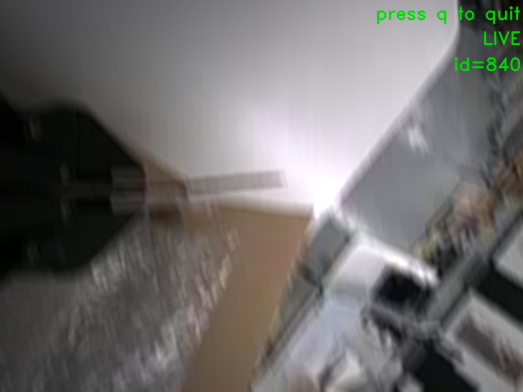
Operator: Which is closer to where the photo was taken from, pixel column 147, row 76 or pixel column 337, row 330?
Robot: The closer one is pixel column 147, row 76.
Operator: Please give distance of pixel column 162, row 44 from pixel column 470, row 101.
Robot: Roughly 337.1 centimeters in a straight line.
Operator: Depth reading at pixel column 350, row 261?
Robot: Depth: 112.4 centimeters.
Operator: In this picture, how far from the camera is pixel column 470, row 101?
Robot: Roughly 323.6 centimeters.
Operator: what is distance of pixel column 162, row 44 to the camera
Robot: 32.7 centimeters, roughly.
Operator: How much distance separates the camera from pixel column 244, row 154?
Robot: About 44.5 centimeters from the camera.
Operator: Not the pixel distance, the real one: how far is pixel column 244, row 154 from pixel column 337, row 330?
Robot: ~99.8 centimeters
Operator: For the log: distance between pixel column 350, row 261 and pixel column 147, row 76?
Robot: Best guess: 87.7 centimeters.
